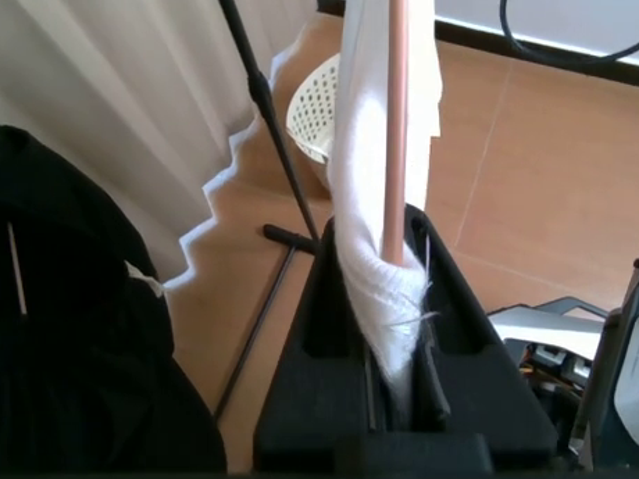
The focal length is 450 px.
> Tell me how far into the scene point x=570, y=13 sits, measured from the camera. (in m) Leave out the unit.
1.39
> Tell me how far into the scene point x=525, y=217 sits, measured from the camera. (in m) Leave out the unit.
1.42
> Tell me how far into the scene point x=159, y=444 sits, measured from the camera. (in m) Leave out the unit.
0.50
